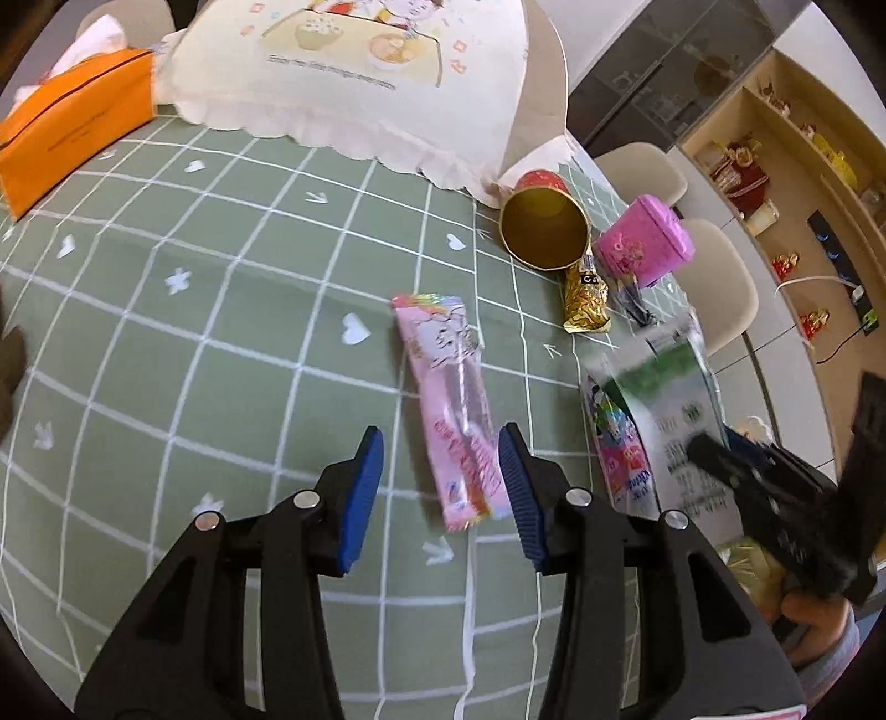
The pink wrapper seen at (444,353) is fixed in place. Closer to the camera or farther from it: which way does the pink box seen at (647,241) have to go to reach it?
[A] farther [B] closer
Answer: B
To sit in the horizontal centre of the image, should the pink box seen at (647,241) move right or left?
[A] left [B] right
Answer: A
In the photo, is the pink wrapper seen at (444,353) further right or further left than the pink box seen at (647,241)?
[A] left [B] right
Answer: A
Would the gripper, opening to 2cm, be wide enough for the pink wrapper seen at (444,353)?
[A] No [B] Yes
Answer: A
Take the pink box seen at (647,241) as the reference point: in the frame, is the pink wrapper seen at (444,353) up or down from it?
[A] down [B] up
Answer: A
